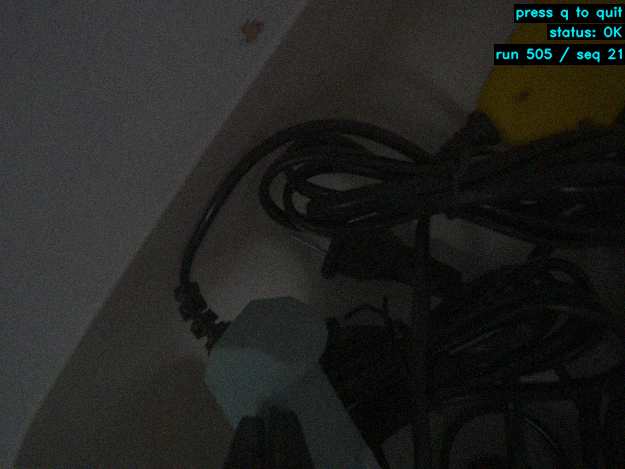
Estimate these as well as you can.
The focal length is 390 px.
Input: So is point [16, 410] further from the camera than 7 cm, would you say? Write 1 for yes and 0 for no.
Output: 1
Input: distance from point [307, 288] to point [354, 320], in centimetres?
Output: ~1.9 cm.
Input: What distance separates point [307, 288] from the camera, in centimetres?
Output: ~15.0 cm.
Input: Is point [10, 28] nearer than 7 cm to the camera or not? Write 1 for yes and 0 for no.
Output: 0
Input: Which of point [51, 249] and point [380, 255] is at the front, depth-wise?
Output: Point [380, 255].
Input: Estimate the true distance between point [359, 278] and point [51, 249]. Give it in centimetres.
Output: ~13.4 cm.
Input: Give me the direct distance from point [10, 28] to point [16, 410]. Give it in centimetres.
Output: ~16.8 cm.
